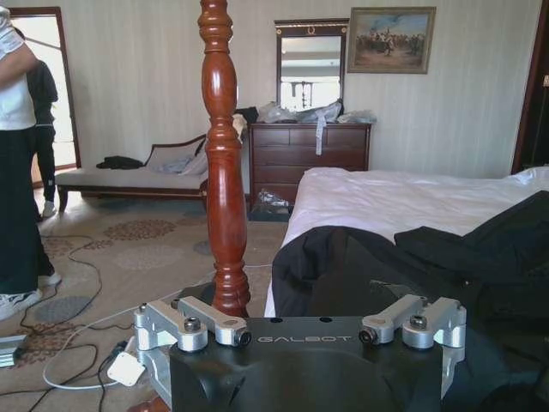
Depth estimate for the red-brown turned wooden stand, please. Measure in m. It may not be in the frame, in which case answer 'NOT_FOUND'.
I'd say 0.78m.
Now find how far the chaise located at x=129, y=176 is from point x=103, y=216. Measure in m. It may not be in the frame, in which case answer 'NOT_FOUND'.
Approximately 0.47m.
